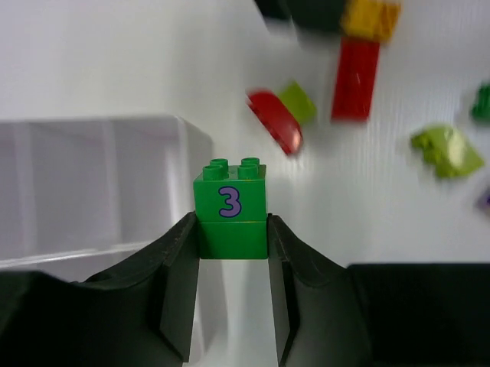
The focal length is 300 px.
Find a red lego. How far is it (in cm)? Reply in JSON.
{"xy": [357, 63], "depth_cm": 25.0}
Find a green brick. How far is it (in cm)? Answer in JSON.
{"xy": [223, 240], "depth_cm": 13.7}
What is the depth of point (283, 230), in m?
0.117
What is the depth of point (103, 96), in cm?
32.2
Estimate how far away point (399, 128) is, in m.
0.261
